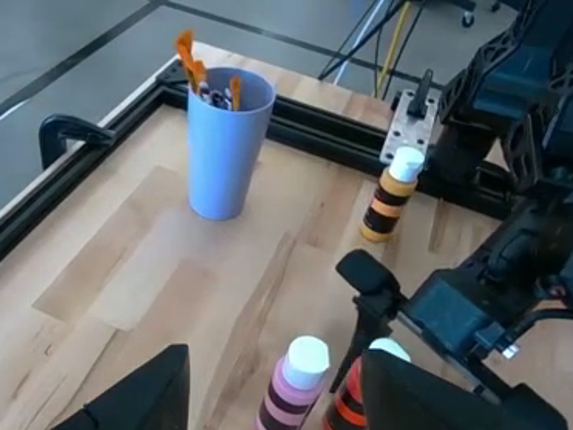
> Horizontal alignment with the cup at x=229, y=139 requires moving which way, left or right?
left
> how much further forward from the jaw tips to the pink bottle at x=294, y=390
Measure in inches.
about 6.8 in
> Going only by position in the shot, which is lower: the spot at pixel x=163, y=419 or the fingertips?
the spot at pixel x=163, y=419
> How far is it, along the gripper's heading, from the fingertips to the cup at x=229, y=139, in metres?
about 0.349 m
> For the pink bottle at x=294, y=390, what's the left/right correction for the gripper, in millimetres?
right: 28 mm
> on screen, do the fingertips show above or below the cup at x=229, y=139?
below
